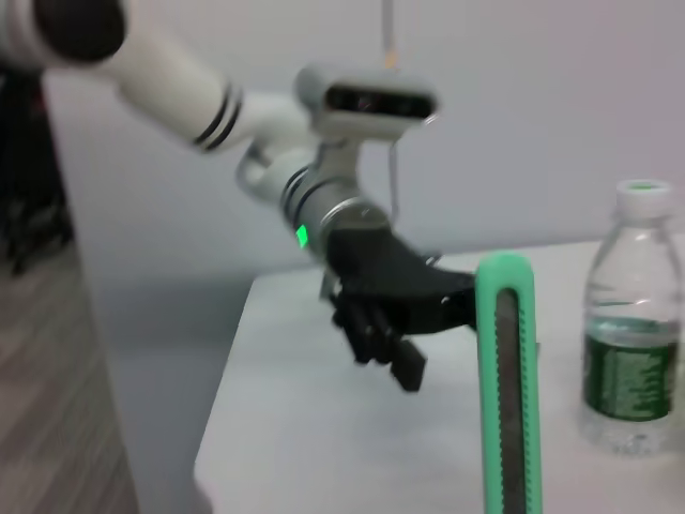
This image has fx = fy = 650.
distance camera to the bottle seen at (632, 322) = 16 inches.
camera-to-spot at pixel (473, 366) distance = 22 inches.
the spot at pixel (633, 295) vs the spot at pixel (269, 267) closest = The spot at pixel (633, 295).
distance camera to the spot at pixel (109, 498) = 64 inches.
the spot at pixel (645, 134) observed depth = 32 inches.
3D dist the spot at pixel (645, 134) to the bottle seen at (632, 322) = 19 inches.
the spot at pixel (378, 148) distance to camera = 33 inches.
